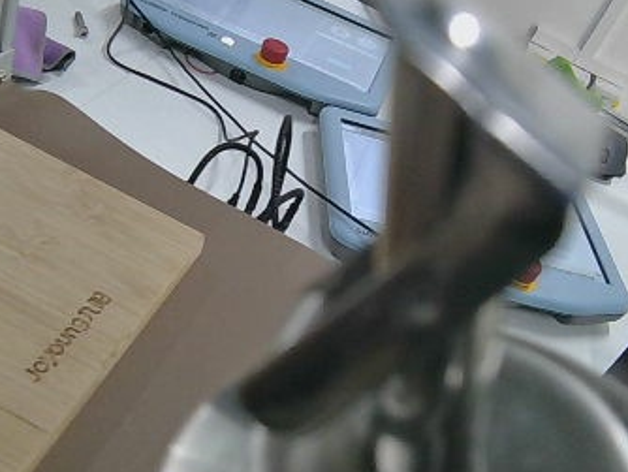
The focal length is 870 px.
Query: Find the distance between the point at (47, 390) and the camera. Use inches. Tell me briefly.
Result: 15.7 in from the camera.
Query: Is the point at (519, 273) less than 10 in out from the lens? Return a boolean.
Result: True
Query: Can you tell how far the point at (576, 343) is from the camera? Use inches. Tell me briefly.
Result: Estimated at 30.7 in.
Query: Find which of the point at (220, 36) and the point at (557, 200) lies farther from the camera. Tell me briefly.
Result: Farther: the point at (220, 36)
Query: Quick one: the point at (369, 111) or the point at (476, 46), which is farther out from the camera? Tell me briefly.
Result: I think the point at (369, 111).
